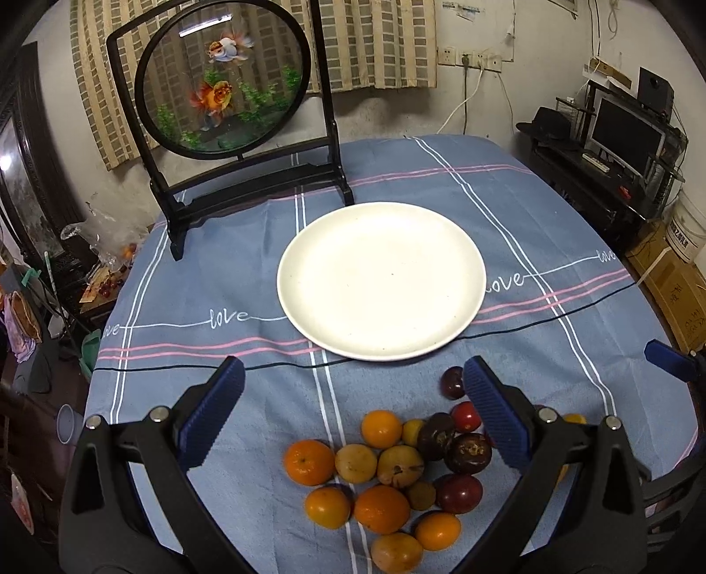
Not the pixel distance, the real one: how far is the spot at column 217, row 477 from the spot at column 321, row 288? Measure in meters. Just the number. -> 0.258
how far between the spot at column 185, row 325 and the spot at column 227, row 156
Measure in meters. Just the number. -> 0.292
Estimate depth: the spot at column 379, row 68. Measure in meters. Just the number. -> 0.714
